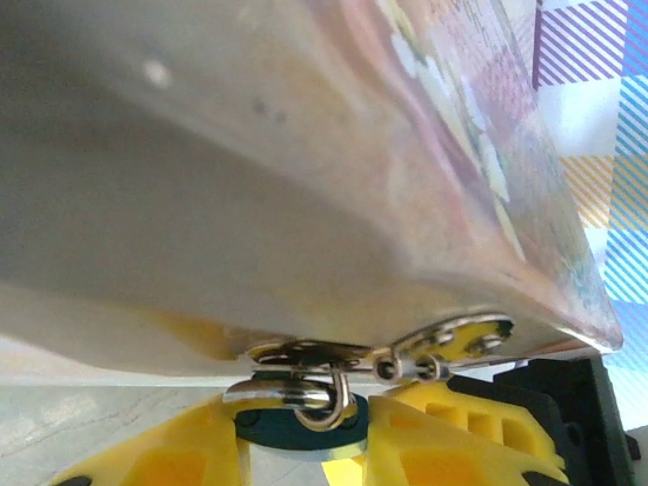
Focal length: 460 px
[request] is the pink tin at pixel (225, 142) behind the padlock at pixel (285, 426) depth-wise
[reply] no
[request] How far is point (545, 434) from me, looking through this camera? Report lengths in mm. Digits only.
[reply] 141
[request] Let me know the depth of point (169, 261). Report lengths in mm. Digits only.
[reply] 55
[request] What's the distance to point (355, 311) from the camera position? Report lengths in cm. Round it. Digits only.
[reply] 7
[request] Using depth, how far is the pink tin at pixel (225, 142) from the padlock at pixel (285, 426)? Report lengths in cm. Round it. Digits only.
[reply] 6
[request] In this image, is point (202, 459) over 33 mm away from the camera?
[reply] yes
